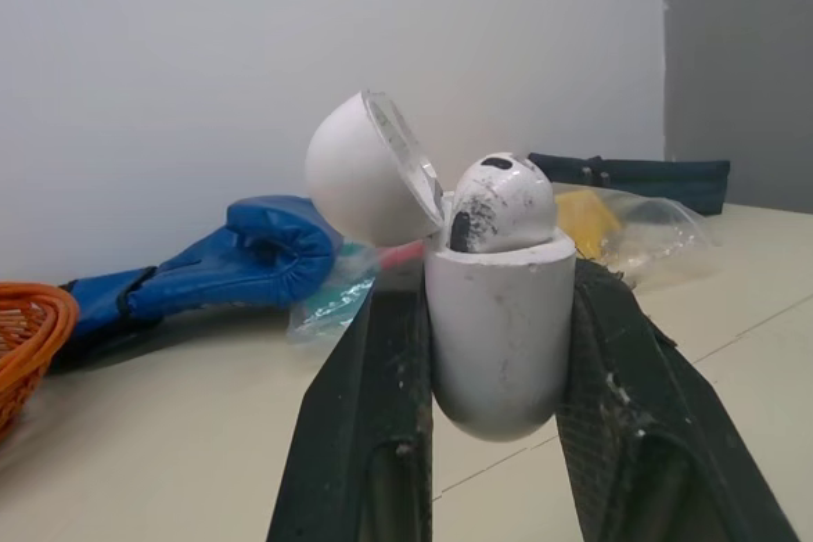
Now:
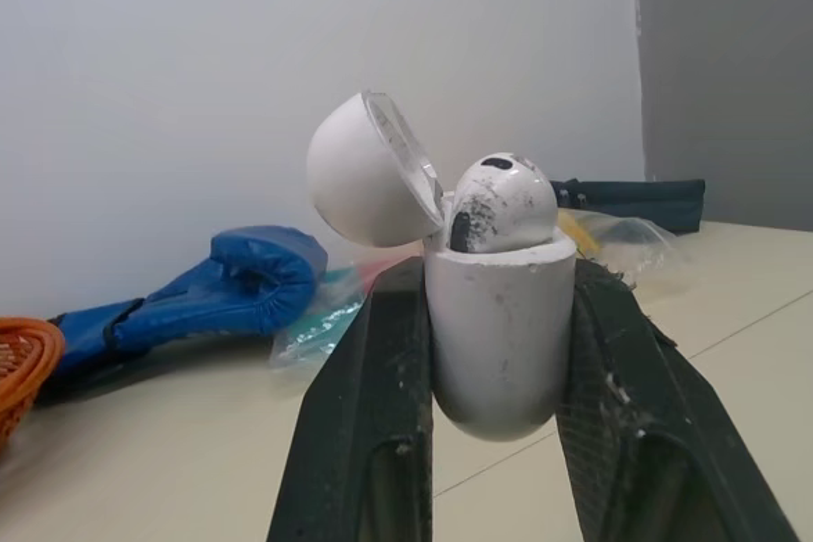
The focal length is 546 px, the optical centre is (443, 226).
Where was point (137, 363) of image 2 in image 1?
[150, 332]
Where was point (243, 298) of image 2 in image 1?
[259, 270]
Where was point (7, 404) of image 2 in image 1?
[23, 372]
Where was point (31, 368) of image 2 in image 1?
[46, 335]
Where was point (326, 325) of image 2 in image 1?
[345, 299]
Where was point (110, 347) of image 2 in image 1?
[123, 315]
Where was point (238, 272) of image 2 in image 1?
[253, 242]
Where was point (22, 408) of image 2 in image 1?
[36, 376]
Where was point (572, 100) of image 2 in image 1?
[595, 75]
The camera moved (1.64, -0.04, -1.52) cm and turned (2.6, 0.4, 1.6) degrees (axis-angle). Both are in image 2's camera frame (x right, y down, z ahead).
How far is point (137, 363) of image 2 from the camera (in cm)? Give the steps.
In image 1: (150, 332)
Lens distortion: small
Without the rotation = (150, 332) rotated by (-2.6, -0.4, -1.6) degrees = (145, 367)
Parallax in x = 145 - 137 = 8 px, too small to triangulate
Depth: about 50.4 cm
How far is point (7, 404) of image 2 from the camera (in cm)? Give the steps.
In image 1: (23, 372)
Lens distortion: small
Without the rotation = (23, 372) rotated by (-2.6, -0.4, -1.6) degrees = (16, 412)
Parallax in x = 16 - 7 = 9 px, too small to triangulate
Depth: about 32.0 cm
